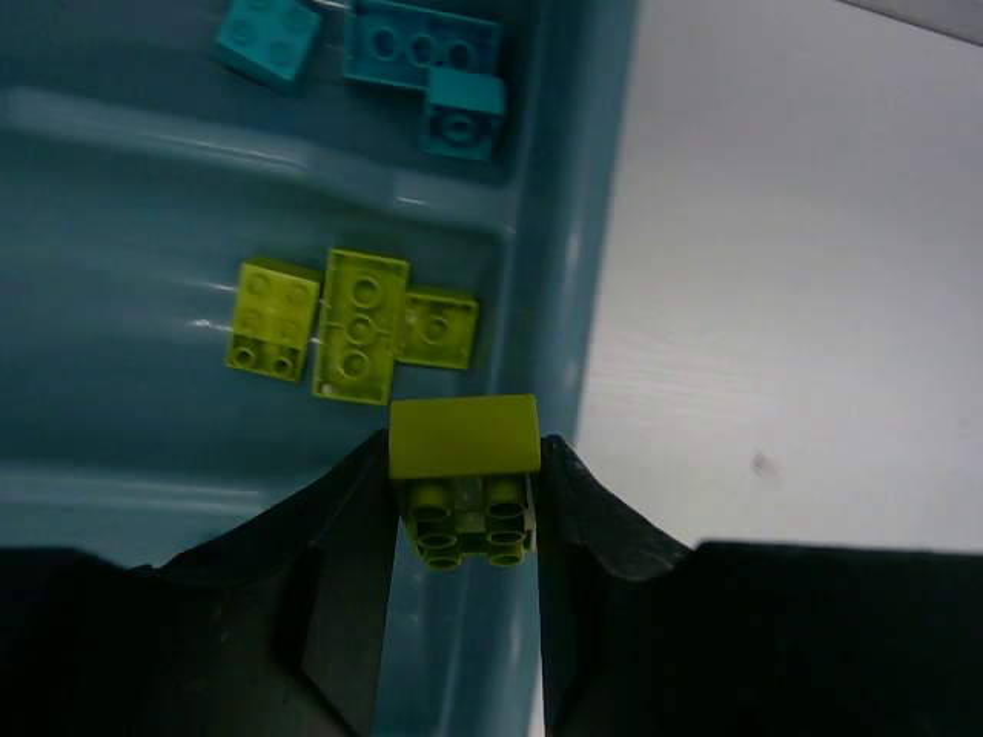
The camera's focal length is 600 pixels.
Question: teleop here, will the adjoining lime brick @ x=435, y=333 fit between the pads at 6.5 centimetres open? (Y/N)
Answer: Y

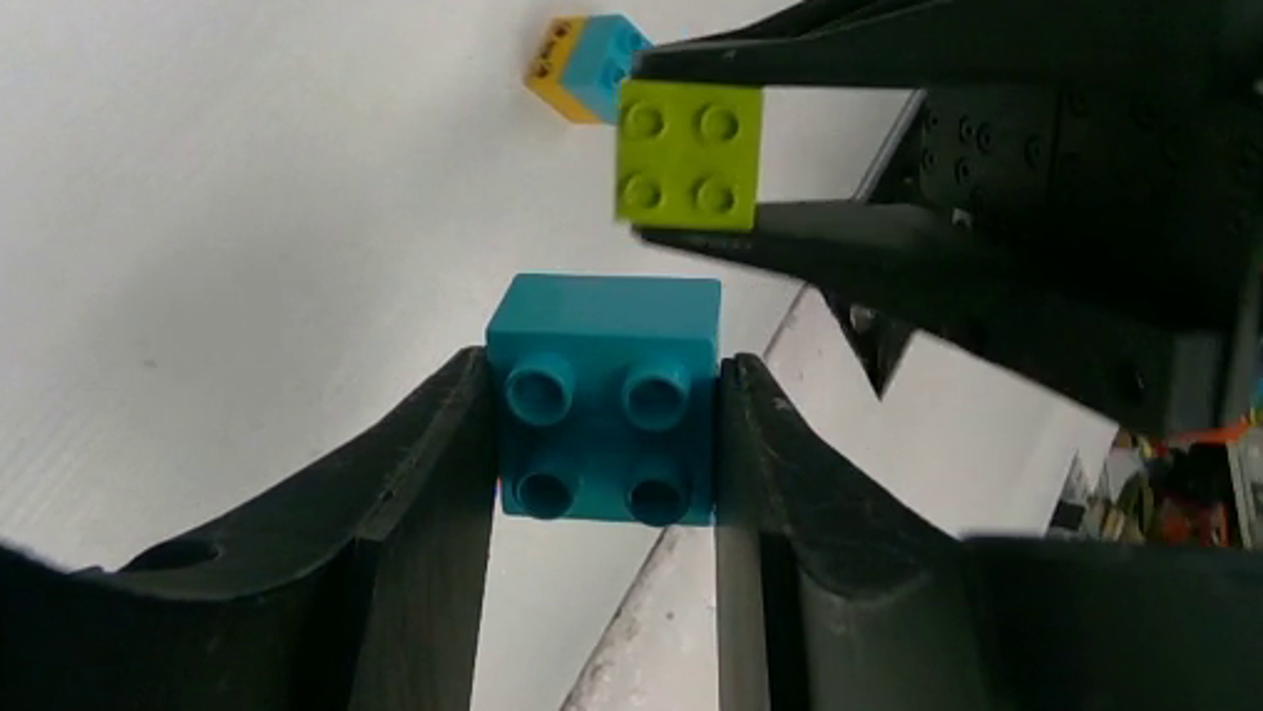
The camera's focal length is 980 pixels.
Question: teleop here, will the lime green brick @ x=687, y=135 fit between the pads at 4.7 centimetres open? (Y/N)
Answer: Y

